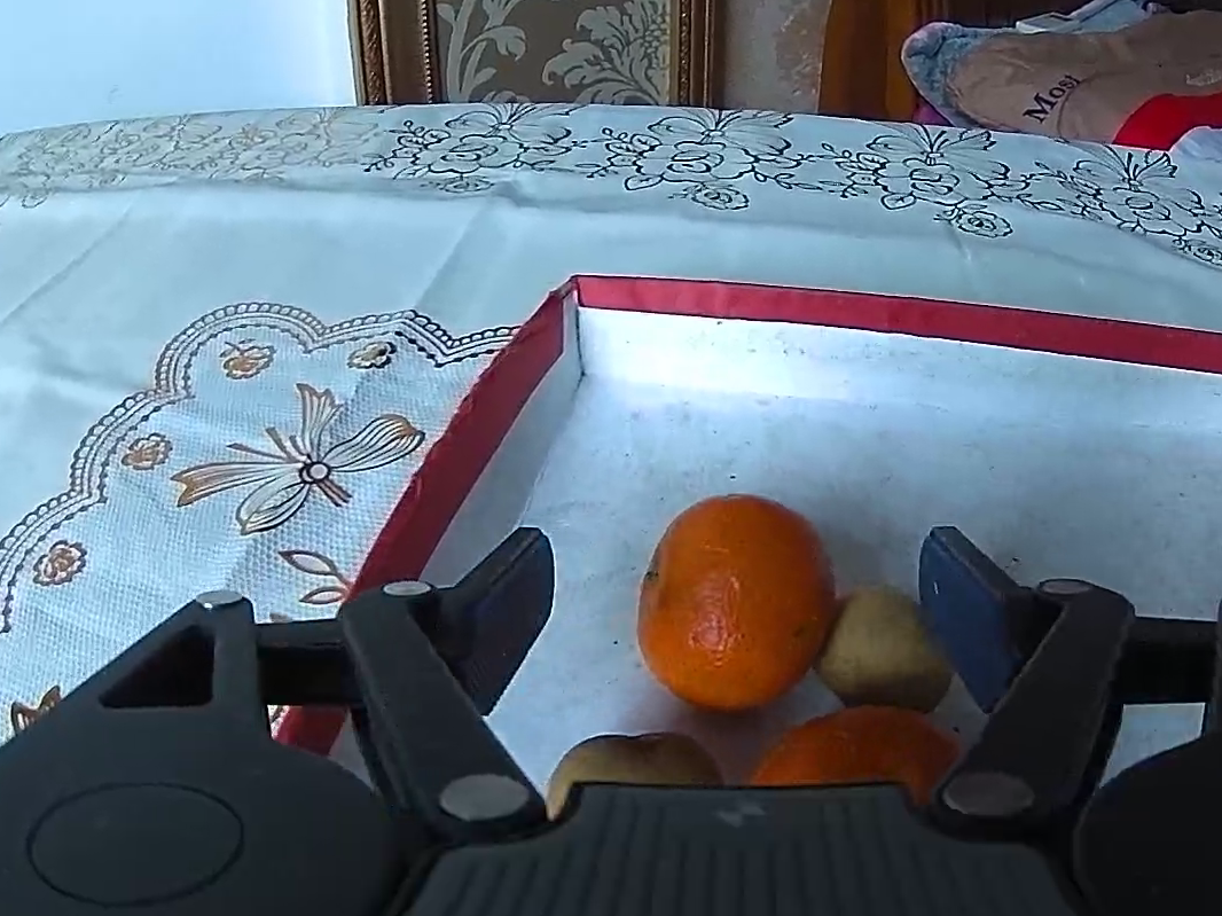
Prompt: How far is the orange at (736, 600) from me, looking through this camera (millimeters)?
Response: The orange at (736, 600) sits about 151 millimeters away.

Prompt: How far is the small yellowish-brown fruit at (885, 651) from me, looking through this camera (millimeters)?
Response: The small yellowish-brown fruit at (885, 651) sits about 156 millimeters away.

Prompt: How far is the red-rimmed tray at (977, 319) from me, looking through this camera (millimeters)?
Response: The red-rimmed tray at (977, 319) sits about 249 millimeters away.

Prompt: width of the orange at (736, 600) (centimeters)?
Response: The orange at (736, 600): about 3.6 centimeters.

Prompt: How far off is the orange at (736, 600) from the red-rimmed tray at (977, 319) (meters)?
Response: Somewhere around 0.132 meters.

